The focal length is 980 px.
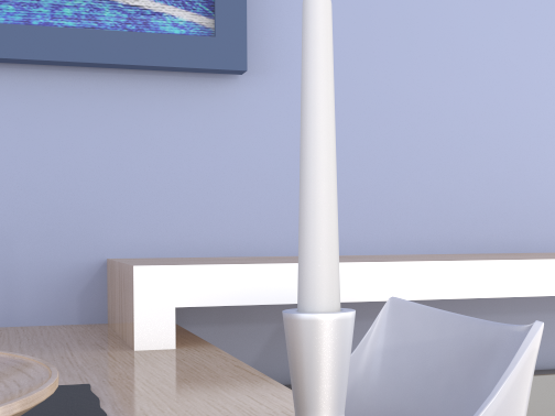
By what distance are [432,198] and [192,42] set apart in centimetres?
59

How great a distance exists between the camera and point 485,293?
1.56 meters

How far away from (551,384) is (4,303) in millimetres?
1102

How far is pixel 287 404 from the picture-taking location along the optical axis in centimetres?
95

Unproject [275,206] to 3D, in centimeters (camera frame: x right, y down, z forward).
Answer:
(0, 0, 195)

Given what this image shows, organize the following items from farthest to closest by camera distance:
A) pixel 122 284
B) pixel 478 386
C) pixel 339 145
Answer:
1. pixel 339 145
2. pixel 122 284
3. pixel 478 386

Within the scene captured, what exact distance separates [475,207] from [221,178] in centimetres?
55

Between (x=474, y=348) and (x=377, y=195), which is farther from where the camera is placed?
(x=377, y=195)

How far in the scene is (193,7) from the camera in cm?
185

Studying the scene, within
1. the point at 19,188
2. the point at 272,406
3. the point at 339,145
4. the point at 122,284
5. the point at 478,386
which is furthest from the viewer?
the point at 339,145

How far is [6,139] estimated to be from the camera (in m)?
1.83

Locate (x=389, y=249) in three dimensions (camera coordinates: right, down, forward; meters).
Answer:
(0.23, 0.09, 2.01)

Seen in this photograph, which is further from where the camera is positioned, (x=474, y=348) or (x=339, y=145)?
(x=339, y=145)

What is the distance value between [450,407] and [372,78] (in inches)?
35.9

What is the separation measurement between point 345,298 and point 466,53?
31.2 inches

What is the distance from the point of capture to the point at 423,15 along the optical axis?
6.69 ft

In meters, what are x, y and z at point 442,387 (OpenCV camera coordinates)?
(0.22, 0.24, 1.29)

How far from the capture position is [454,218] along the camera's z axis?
2.05 meters

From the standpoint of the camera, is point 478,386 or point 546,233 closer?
point 478,386

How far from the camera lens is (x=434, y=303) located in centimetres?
203

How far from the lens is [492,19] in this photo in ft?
6.82

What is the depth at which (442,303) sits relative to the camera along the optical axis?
6.67 ft

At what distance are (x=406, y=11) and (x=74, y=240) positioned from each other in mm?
816
